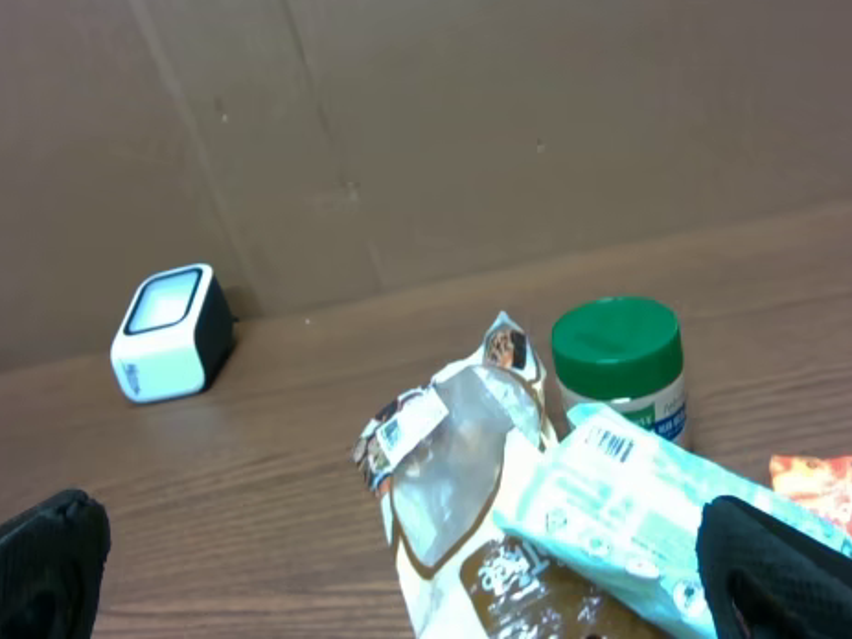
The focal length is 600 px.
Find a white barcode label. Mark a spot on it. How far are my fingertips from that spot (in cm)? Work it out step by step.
Where the fingertips would meet: pixel (413, 524), depth ≈ 9.5 cm
White barcode label: pixel (422, 415), depth ≈ 37.7 cm
Forward = object depth - fingertip depth = 37.7 - 9.5 = 28.2 cm
Right of the fingertips ≈ 0.5 cm
Down from the fingertips ≈ 3.5 cm
Total distance = sqrt(forward^2 + right^2 + down^2) = sqrt(28.2^2 + 0.5^2 + 3.5^2) = 28.4 cm
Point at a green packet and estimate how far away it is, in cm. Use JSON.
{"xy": [617, 494], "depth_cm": 24.8}
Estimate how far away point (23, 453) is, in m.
0.560
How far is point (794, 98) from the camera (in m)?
0.521
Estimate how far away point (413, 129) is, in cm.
58.1
